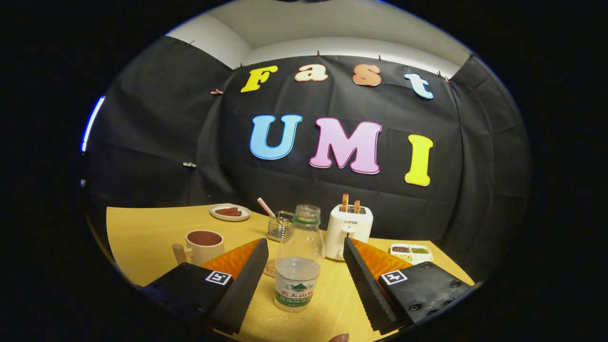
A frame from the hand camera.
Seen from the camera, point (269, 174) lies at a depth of 825 mm.
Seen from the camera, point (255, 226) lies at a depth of 567 mm.
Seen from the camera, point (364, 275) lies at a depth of 75 mm.
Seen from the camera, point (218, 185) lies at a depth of 919 mm.
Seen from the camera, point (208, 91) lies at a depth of 926 mm.
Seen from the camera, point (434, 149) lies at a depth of 618 mm.
